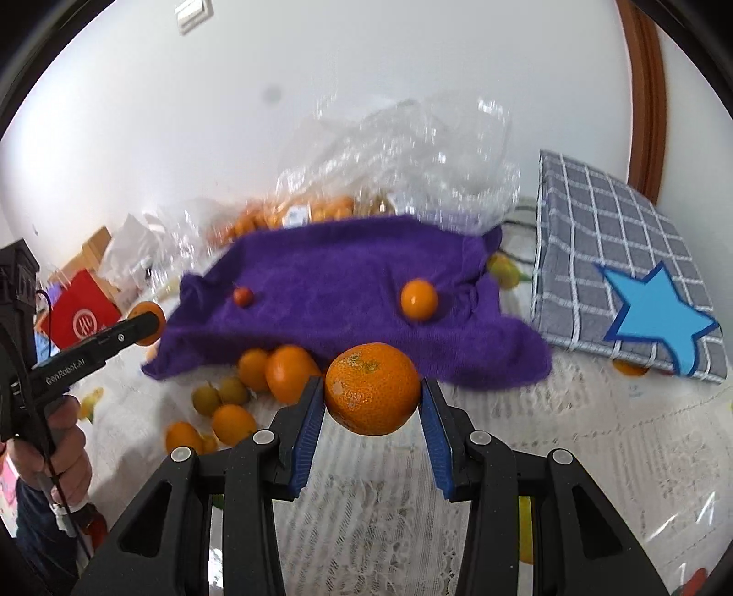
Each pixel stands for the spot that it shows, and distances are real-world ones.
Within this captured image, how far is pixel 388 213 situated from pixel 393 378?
318mm

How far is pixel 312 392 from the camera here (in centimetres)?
10.4

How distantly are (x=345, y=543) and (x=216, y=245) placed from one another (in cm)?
47.8

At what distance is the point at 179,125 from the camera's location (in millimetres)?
418

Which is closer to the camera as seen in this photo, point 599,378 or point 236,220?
point 599,378

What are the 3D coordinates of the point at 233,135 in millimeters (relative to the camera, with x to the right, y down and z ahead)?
(-280, -358, 440)

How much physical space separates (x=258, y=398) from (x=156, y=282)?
13.57 inches

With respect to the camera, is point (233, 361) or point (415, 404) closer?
point (415, 404)

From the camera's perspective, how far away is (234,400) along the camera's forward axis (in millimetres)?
198

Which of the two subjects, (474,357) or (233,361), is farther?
(233,361)

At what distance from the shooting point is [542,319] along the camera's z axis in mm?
193

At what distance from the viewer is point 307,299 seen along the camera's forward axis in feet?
0.955

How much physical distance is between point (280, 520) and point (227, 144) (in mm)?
624

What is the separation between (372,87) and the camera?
360mm

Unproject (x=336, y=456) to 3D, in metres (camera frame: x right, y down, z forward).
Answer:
(-0.023, 0.094, 0.167)

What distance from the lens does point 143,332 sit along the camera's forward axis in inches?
6.39

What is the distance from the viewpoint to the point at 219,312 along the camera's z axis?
30.6 centimetres
